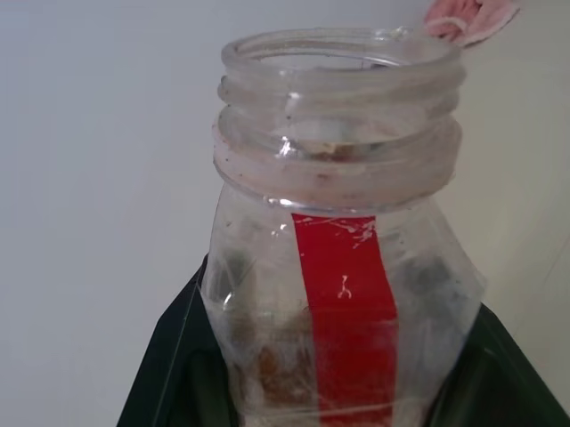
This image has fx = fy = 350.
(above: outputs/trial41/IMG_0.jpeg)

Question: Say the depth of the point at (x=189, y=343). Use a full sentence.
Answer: From the lens, the point at (x=189, y=343) is about 6.1 centimeters away.

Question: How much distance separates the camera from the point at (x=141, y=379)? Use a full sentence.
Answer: By my estimate, the point at (x=141, y=379) is 6.1 centimeters from the camera.

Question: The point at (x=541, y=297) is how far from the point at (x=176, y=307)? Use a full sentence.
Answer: The distance of the point at (x=176, y=307) from the point at (x=541, y=297) is about 27.2 centimeters.

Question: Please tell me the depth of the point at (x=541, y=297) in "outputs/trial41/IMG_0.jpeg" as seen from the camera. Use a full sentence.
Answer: Measured from the camera, the point at (x=541, y=297) in "outputs/trial41/IMG_0.jpeg" is 25.3 centimeters away.

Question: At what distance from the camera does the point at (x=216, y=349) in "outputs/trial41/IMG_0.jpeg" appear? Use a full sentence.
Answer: From where the picture was taken, the point at (x=216, y=349) in "outputs/trial41/IMG_0.jpeg" is about 6.1 centimeters away.

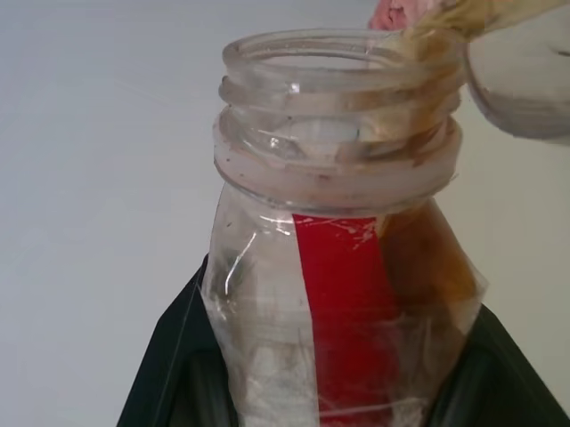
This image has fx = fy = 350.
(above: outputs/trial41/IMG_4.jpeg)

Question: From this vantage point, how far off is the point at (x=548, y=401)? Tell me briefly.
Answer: The camera depth at the point at (x=548, y=401) is 6.2 centimeters.

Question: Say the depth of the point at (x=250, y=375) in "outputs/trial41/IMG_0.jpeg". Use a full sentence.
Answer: The point at (x=250, y=375) in "outputs/trial41/IMG_0.jpeg" lies at roughly 6.2 centimeters from the camera.

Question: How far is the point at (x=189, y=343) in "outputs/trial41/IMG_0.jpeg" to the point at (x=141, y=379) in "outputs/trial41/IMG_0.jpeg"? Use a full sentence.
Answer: The actual distance between the point at (x=189, y=343) in "outputs/trial41/IMG_0.jpeg" and the point at (x=141, y=379) in "outputs/trial41/IMG_0.jpeg" is close to 1.1 centimeters.

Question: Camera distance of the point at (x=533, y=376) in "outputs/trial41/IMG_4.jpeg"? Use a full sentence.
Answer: The point at (x=533, y=376) in "outputs/trial41/IMG_4.jpeg" appears at a camera distance of 6.4 centimeters.

